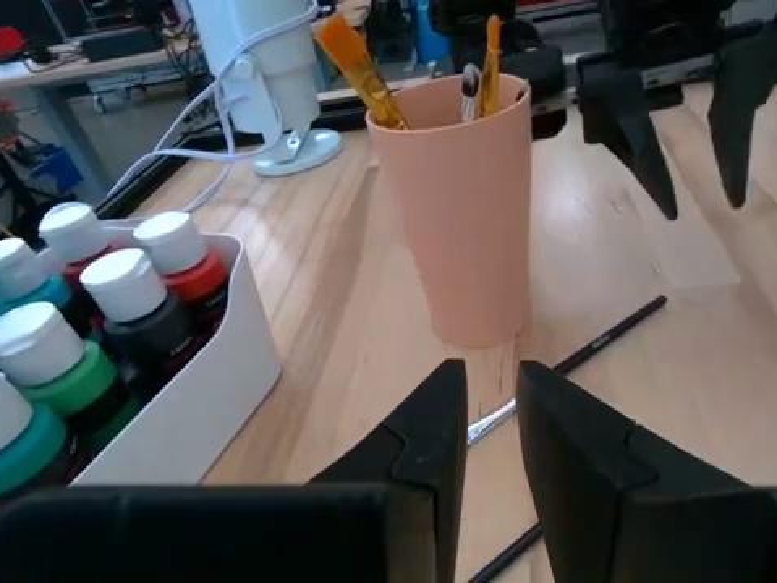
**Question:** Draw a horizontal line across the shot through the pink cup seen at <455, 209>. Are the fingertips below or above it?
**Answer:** The fingertips appear below the pink cup seen at <455, 209> in the shot.

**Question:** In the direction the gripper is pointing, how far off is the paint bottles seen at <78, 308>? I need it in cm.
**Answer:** Only counting the approach direction, the paint bottles seen at <78, 308> is forward of the fingertip plane by 16.1 centimeters.

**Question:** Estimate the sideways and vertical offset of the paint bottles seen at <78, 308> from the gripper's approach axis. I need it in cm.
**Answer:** To center the paint bottles seen at <78, 308> on the tool axis, the gripper moves 20.7 centimeters to the left and 4.5 centimeters down.

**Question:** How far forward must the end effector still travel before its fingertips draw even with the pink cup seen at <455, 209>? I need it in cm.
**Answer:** Projected onto the approach axis, the distance from the fingertips to the pink cup seen at <455, 209> comes to 14.0 centimeters.

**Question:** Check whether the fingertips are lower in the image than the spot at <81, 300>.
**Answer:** Yes.

